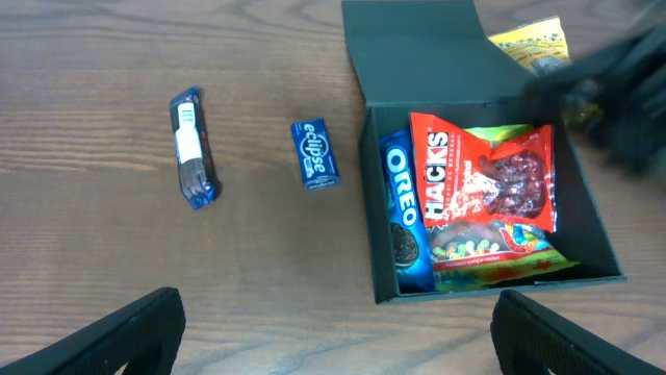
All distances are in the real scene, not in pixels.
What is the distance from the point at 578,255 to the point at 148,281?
41.2cm

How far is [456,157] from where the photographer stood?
331mm

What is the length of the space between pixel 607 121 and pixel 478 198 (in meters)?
0.12

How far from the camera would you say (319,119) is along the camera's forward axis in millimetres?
387

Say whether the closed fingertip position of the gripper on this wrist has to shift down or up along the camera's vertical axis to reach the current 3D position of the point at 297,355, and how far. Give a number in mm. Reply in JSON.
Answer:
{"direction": "down", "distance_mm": 123}

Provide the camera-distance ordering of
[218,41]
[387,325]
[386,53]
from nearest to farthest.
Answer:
[387,325] < [386,53] < [218,41]

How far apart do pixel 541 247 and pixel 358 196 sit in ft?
0.63

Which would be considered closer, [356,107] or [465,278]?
[465,278]

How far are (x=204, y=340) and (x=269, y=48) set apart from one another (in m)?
0.36

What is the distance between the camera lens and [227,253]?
0.35 metres

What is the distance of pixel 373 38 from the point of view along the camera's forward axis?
1.530 feet

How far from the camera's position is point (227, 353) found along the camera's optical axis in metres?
0.31

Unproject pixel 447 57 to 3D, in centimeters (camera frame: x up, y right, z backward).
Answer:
(16.2, 14.0, -41.9)

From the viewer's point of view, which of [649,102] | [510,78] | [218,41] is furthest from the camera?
[218,41]

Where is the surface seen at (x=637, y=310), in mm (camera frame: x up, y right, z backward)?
(-127, 312, -346)

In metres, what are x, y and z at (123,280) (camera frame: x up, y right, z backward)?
(-0.092, -0.210, -0.331)

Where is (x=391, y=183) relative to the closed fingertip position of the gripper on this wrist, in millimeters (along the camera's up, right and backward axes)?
(38, 56, -238)

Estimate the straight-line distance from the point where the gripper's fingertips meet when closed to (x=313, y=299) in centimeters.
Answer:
25.2

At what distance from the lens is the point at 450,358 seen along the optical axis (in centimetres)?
32.0

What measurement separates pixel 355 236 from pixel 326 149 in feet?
0.33

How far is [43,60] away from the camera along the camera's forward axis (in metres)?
0.43

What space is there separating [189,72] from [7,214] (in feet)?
0.81

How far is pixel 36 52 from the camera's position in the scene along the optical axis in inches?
16.95

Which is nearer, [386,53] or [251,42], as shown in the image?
[386,53]

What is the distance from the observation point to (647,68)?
0.21 metres

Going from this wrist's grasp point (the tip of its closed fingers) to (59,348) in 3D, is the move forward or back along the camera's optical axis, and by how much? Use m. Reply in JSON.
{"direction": "back", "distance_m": 0.035}
